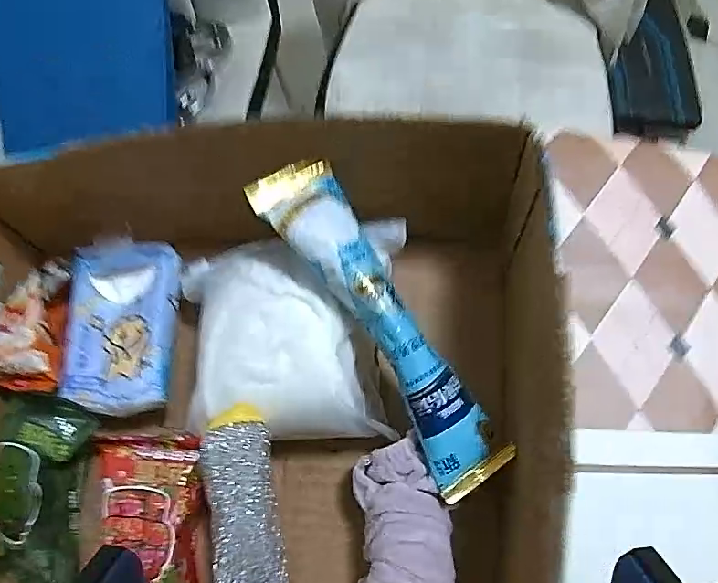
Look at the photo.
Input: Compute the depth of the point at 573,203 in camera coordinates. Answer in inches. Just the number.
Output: 13.6
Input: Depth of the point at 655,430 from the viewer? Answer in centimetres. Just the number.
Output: 28.6
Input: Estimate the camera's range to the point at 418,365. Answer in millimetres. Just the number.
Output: 241
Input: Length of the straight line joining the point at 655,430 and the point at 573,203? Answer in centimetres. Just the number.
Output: 15.2
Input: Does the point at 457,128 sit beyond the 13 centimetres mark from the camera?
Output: Yes
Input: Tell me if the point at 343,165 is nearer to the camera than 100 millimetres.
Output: No
